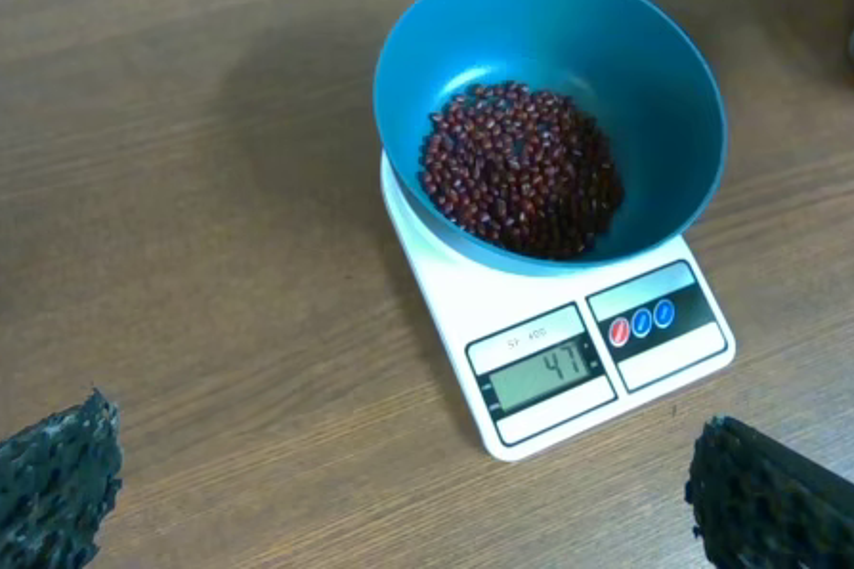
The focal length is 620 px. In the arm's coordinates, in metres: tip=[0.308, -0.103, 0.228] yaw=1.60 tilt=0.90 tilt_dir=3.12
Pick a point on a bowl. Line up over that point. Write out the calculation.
Bowl: at (535, 23)
Going straight down, the gripper lands at: (380, 497)
Error right in the picture ≈ 0.078 m
Error up in the picture ≈ 0.245 m
Picture right, in the arm's axes = (cos(yaw), sin(yaw)) = (cos(1.60), sin(1.60)) = (-0.029, 1.000)
Picture up, in the arm's axes = (-sin(yaw), cos(yaw)) = (-1.000, -0.029)
Move = error right × picture right + error up × picture up = 0.078 × (-0.029, 1.000) + 0.245 × (-1.000, -0.029) = (-0.247, 0.071) m
Goal = tip + move = (0.308, -0.103) + (-0.247, 0.071) = (0.061, -0.032) m
Length of the move = √((-0.247)² + 0.071²) = 0.257 m
Lined up before moving (within 0.02 m)? 0.257 ≥ 0.02, so no
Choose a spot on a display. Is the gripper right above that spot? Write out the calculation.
Display: at (553, 369)
Going straight down, the gripper lands at: (380, 497)
Error right in the picture ≈ 0.088 m
Error up in the picture ≈ 0.062 m
Picture right, in the arm's axes = (cos(yaw), sin(yaw)) = (cos(1.60), sin(1.60)) = (-0.029, 1.000)
Picture up, in the arm's axes = (-sin(yaw), cos(yaw)) = (-1.000, -0.029)
Move = error right × picture right + error up × picture up = 0.088 × (-0.029, 1.000) + 0.062 × (-1.000, -0.029) = (-0.065, 0.086) m
Goal = tip + move = (0.308, -0.103) + (-0.065, 0.086) = (0.243, -0.017) m
Length of the move = √((-0.065)² + 0.086²) = 0.108 m
Lined up (within 0.02 m)? 0.108 ≥ 0.02, so no
